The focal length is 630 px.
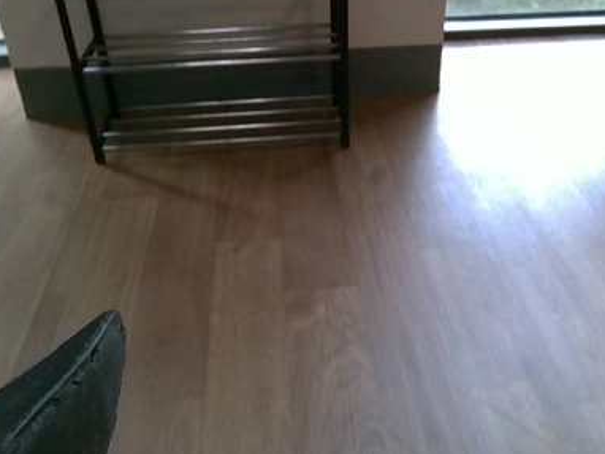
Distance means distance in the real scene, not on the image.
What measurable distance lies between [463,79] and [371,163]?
1.417 ft

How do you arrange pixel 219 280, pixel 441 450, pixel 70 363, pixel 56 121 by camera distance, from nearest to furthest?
pixel 70 363
pixel 441 450
pixel 219 280
pixel 56 121

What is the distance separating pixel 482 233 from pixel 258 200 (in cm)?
36.0

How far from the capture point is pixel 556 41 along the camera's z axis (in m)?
1.582

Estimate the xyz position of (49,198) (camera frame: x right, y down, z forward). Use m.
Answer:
(-0.416, -0.048, 1.062)

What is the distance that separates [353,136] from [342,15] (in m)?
0.228

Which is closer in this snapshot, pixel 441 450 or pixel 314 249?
pixel 441 450

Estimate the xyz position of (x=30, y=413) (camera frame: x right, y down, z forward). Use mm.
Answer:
(-32, 22, 76)

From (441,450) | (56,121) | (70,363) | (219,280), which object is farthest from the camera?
(56,121)

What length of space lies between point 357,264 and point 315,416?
26.0cm

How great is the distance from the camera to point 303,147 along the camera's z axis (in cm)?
117.6

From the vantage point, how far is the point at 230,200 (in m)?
1.042

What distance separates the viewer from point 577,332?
30.72 inches

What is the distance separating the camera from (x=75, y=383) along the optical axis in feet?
0.275

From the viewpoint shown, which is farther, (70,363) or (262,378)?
(262,378)

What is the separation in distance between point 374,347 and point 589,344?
0.872ft

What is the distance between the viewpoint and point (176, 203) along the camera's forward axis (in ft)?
3.421

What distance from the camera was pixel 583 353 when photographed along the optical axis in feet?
2.476

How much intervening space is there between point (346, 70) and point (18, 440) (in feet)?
3.866

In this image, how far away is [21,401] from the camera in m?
0.078

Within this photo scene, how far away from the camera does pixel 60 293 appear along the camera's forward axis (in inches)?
34.55

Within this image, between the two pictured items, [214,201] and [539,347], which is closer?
[539,347]

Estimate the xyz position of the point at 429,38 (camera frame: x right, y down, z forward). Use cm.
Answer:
(26.9, -39.7, 129.5)
